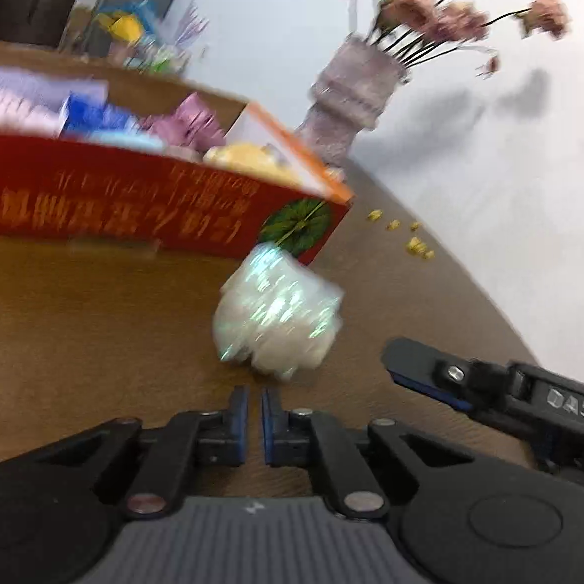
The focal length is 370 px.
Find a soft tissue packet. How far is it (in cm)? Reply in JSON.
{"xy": [276, 315], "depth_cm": 16.9}
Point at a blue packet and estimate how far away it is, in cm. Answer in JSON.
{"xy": [84, 115], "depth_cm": 24.5}
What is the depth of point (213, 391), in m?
0.176
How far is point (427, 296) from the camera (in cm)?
40.1
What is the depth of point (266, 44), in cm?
114.2
